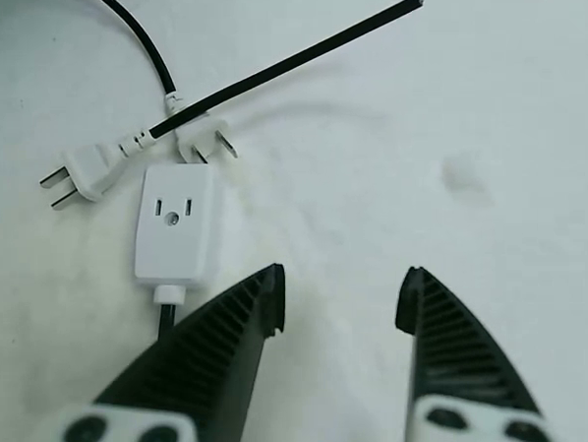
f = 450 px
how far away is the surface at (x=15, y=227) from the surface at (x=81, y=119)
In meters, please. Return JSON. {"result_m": 0.058}
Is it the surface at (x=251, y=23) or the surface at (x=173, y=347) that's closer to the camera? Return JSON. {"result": "surface at (x=173, y=347)"}
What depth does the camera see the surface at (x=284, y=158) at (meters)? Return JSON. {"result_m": 0.199}
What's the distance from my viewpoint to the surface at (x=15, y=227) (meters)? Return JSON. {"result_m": 0.196}
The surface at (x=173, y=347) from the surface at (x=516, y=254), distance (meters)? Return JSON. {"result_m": 0.140}
